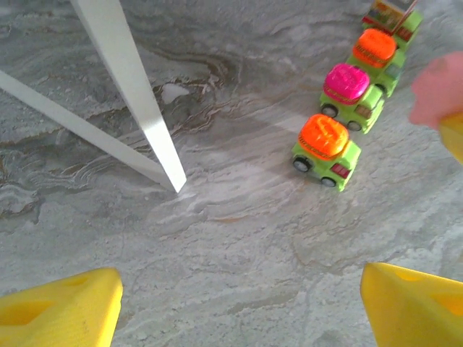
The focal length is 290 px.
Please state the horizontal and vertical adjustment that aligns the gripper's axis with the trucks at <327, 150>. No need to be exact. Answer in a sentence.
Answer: To face the trucks at <327, 150> head-on, the hand should translate 6 cm to the right and 1 cm up.
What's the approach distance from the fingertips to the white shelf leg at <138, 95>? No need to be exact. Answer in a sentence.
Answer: Along where the gripper points, the separation between its tips and the white shelf leg at <138, 95> is 3 cm.
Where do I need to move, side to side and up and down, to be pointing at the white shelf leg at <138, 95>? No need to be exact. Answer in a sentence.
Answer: To aim the arm at the white shelf leg at <138, 95>, jog it 4 cm to the left and 5 cm up.
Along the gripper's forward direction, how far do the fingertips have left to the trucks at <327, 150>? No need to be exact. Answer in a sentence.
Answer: In the gripper's forward direction, the gap from the tips to the trucks at <327, 150> measures 11 cm.
